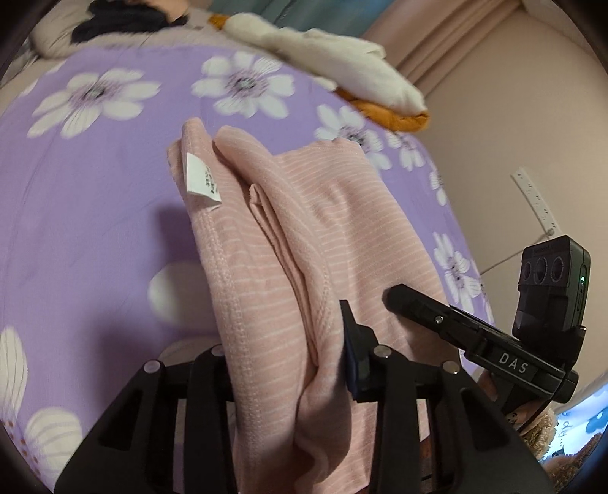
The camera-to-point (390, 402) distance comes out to 0.053 m.
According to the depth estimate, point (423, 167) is 0.768 m from the camera.
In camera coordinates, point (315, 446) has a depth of 0.074 m.
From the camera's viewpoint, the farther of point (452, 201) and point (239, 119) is point (452, 201).
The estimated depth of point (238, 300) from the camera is 0.076 m.
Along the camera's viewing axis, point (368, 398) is 0.066 m out.
